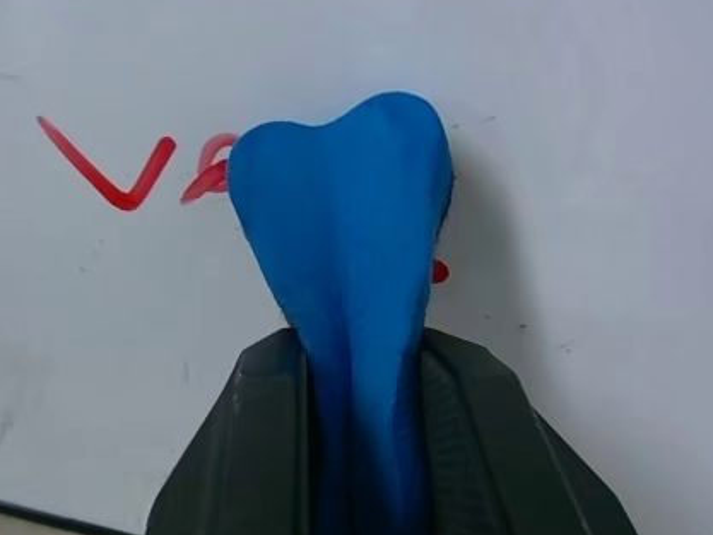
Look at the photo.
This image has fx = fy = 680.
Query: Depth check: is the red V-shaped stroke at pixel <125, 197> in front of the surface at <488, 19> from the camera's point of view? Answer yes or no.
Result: no
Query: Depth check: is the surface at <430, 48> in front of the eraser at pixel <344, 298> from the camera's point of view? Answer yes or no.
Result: no
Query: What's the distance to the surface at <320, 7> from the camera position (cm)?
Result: The camera is 11.9 cm from the surface at <320, 7>.
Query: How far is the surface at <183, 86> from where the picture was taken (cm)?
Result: It's about 12.9 cm away.
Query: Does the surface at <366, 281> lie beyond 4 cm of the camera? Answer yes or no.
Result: yes
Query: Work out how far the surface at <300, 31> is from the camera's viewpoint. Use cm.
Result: Roughly 12.1 cm.
